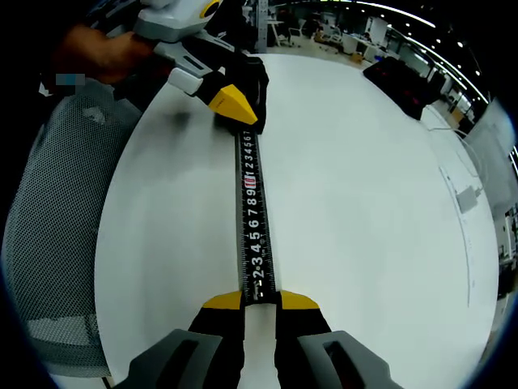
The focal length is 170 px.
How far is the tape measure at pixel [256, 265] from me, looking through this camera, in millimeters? Its depth is about 117 millimeters.
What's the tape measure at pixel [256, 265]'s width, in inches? Probably around 0.9 inches.
